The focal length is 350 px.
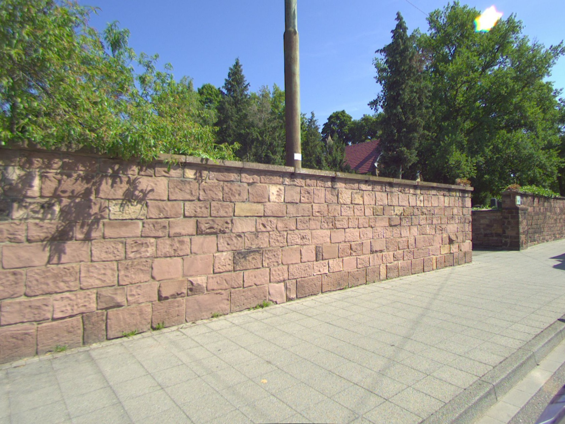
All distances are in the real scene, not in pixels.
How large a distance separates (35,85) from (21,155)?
0.72m

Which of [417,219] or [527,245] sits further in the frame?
[527,245]

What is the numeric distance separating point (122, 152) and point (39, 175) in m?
0.75

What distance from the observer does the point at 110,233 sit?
148 inches

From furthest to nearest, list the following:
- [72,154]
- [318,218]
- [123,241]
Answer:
[318,218] → [123,241] → [72,154]

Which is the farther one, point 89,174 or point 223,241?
point 223,241

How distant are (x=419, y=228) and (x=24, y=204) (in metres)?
6.81

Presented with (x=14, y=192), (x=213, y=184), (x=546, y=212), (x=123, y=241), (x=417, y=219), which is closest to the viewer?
(x=14, y=192)

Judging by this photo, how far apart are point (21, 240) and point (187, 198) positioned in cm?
163

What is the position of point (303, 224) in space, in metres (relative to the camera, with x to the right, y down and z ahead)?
(0.33, 0.19, 5.45)

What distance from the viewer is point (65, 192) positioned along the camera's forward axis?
352 cm

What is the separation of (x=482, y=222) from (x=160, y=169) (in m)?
13.3

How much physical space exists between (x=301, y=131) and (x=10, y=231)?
5043 mm

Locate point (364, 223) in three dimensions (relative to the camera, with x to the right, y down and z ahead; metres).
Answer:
(1.51, 0.20, 6.35)

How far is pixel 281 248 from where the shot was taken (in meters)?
5.16

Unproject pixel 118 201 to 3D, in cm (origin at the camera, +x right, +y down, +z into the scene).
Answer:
(-175, -11, 382)

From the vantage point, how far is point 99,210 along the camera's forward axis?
12.1 feet

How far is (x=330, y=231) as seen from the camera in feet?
19.1

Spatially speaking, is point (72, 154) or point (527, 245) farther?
point (527, 245)

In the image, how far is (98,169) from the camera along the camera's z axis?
3.70m

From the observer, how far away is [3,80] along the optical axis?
122 inches

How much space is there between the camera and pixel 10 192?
10.6 feet

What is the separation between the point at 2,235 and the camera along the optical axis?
3220 mm
